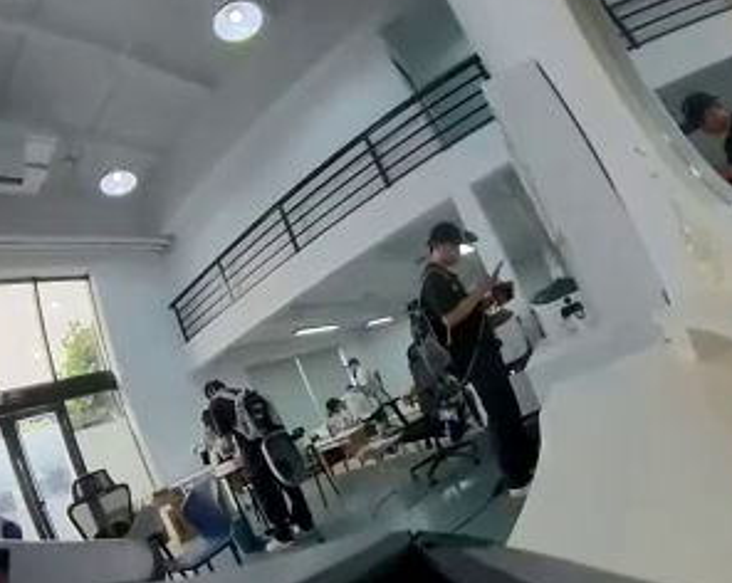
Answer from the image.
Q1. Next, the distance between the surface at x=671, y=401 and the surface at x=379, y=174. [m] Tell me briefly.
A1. Looks like 4.14 m.

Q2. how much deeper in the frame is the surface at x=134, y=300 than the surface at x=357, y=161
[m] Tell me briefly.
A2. 1.59 m.

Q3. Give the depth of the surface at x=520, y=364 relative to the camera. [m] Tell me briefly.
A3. 2.57 m from the camera.

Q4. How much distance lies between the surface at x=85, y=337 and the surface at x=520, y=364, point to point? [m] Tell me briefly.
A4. Roughly 6.29 m in a straight line.

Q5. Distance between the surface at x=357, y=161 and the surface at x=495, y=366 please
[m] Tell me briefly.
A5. About 3.27 m, straight-line.

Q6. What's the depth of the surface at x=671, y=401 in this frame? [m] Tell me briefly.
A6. Approximately 0.42 m.

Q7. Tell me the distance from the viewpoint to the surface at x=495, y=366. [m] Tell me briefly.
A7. The camera is 1.96 m from the surface at x=495, y=366.

